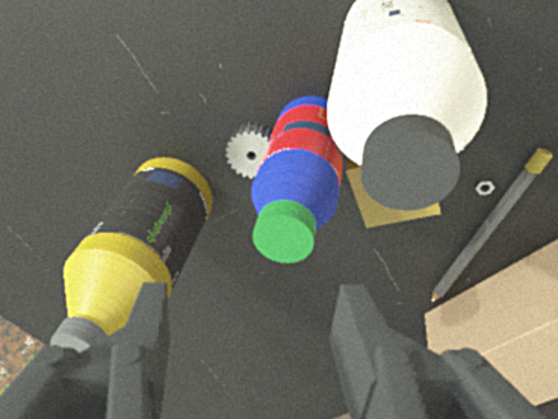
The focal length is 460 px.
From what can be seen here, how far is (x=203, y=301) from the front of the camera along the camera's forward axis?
0.455m

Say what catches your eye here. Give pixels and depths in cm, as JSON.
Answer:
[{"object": "gear", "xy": [248, 148], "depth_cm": 32.9}, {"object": "nut", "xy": [484, 189], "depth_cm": 33.3}, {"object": "bottle", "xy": [404, 93], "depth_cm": 16.7}, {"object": "pencil", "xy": [493, 220], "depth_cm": 33.8}]

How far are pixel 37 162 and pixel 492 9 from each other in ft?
1.161

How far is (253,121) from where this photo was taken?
332mm

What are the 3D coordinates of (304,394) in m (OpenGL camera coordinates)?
(0.026, -0.202, -0.514)

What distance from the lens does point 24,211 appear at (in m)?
0.424

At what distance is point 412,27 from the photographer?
0.186m

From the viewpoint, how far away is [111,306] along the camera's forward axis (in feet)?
0.863

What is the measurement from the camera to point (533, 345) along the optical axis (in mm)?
325

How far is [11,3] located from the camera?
12.10 inches

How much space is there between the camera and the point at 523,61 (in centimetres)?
28.4

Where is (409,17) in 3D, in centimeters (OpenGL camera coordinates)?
(5.2, 7.8, -19.8)
